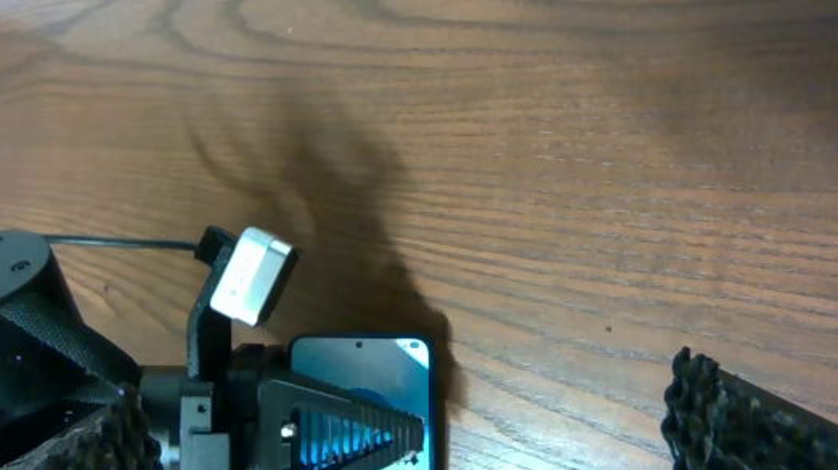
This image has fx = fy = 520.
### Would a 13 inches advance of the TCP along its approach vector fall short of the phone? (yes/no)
no

